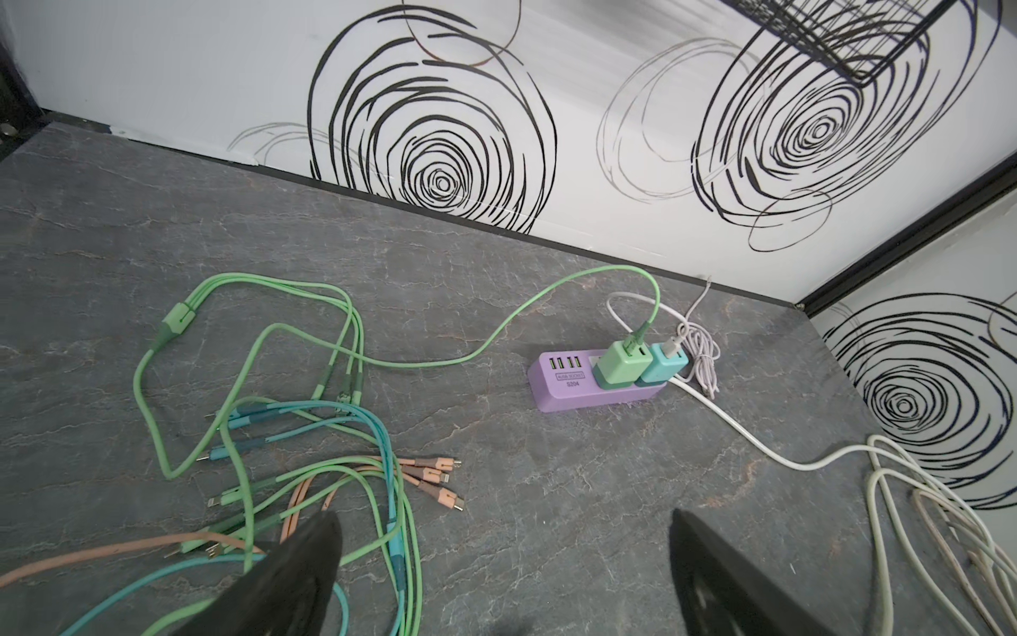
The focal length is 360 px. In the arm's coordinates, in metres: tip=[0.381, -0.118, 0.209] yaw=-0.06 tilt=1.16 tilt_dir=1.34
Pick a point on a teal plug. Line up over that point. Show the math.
Teal plug: at (662, 366)
Going straight down, the gripper lands at: (398, 587)
Offset right in the picture ≈ 0.222 m
Offset up in the picture ≈ 0.169 m
Picture right, in the arm's axes = (cos(yaw), sin(yaw)) = (cos(-0.06), sin(-0.06)) = (0.998, -0.060)
Picture up, in the arm's axes = (-sin(yaw), cos(yaw)) = (0.060, 0.998)
Move = offset right × picture right + offset up × picture up = 0.222 × (0.998, -0.060) + 0.169 × (0.060, 0.998) = (0.232, 0.155) m
Goal = tip + move = (0.381, -0.118) + (0.232, 0.155) = (0.613, 0.037) m
Length of the move = √(0.232² + 0.155²) = 0.279 m
Already lined up (within 0.02 m)? 0.279 ≥ 0.02, so no
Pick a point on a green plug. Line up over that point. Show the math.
Green plug: at (621, 363)
Going straight down, the gripper lands at: (398, 587)
Offset right in the picture ≈ 0.172 m
Offset up in the picture ≈ 0.162 m
Picture right, in the arm's axes = (cos(yaw), sin(yaw)) = (cos(-0.06), sin(-0.06)) = (0.998, -0.060)
Picture up, in the arm's axes = (-sin(yaw), cos(yaw)) = (0.060, 0.998)
Move = offset right × picture right + offset up × picture up = 0.172 × (0.998, -0.060) + 0.162 × (0.060, 0.998) = (0.181, 0.151) m
Goal = tip + move = (0.381, -0.118) + (0.181, 0.151) = (0.562, 0.033) m
Length of the move = √(0.181² + 0.151²) = 0.236 m
Already lined up (within 0.02 m)? 0.236 ≥ 0.02, so no
